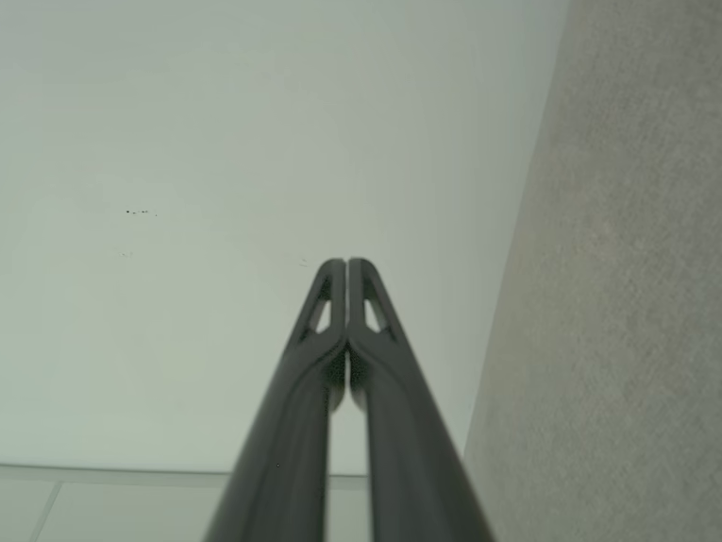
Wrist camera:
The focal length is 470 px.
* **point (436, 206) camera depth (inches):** 26.5
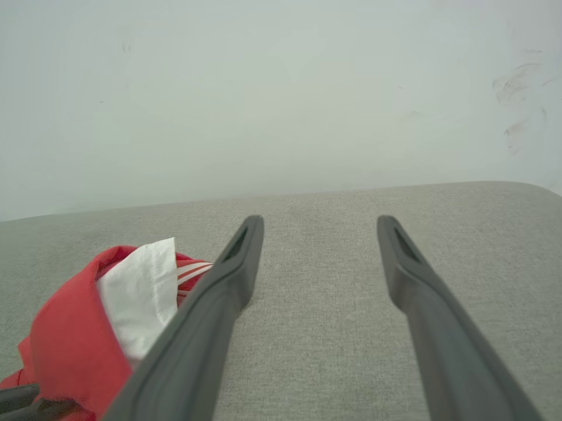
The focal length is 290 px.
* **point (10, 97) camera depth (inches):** 26.6
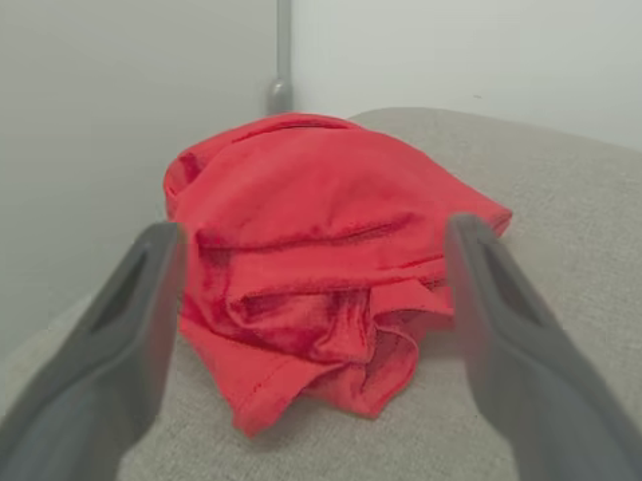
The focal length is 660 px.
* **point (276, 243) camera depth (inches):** 11.8
